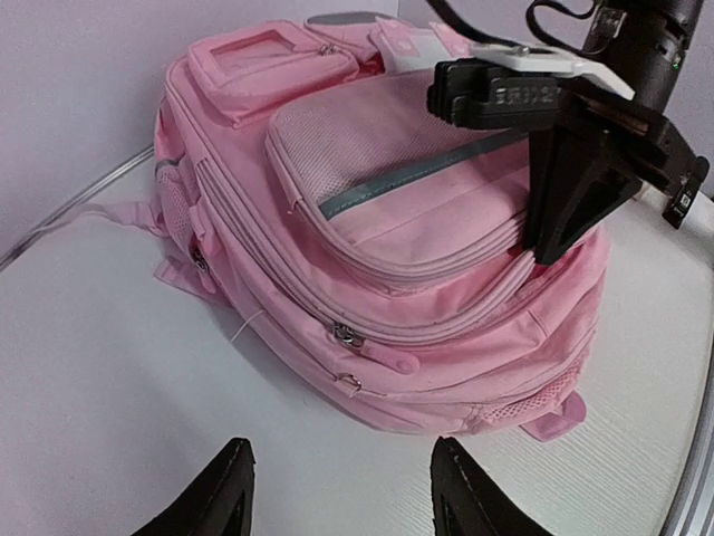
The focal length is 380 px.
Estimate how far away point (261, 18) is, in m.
0.493
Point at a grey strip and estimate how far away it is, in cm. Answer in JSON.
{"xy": [391, 181], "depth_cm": 19.6}
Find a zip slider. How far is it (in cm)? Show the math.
Position in the image: (393, 357)
Edge pixels: (332, 329), (417, 369)
Size in the image = √((417 - 332)² + (369 - 329)²) = 94 px
True size ≈ 4.9 cm
Depth = focal length × true size / size in the image = 380 × 4.9 / 94 = 19.8 cm
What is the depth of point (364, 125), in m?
0.217
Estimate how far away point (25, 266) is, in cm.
34.0
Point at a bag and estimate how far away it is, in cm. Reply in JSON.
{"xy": [355, 222], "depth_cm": 18.3}
